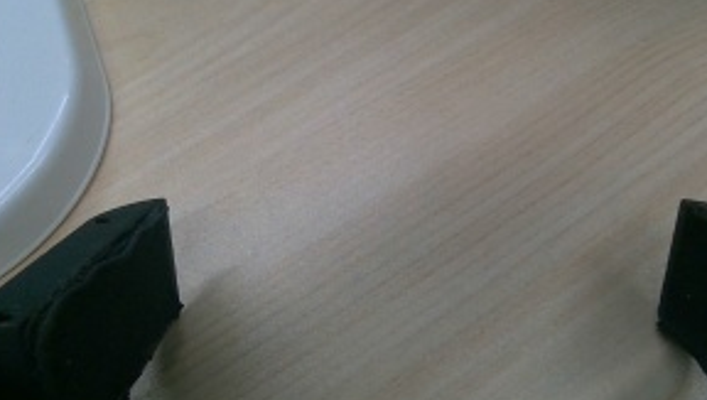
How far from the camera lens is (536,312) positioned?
100 millimetres

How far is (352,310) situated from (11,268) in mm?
68

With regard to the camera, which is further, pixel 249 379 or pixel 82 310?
pixel 249 379

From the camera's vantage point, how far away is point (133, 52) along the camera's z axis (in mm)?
133

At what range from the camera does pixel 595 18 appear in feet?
0.430

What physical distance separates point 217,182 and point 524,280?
0.219 ft

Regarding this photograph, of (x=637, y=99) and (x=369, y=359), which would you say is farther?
(x=637, y=99)

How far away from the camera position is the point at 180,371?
0.324ft

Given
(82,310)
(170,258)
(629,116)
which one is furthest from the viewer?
(629,116)

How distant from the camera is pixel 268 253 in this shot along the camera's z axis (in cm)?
10.8

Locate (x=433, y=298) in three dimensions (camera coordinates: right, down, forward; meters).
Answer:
(0.015, 0.019, 0.102)

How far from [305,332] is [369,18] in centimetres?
7.9

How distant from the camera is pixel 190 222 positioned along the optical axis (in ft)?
0.368

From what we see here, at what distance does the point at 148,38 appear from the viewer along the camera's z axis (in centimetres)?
13.5

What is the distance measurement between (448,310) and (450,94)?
0.051m

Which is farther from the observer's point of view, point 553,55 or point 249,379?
point 553,55

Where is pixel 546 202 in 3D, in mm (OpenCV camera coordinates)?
(40, 1, 110)

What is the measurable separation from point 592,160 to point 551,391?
50 mm

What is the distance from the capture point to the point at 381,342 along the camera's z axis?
99mm

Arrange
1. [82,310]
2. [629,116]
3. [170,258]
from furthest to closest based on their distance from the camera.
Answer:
[629,116] > [170,258] > [82,310]

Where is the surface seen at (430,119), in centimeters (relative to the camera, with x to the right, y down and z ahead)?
(1.8, -1.8, 12.0)

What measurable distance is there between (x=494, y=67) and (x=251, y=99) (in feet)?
0.190

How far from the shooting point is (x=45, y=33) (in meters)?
0.121
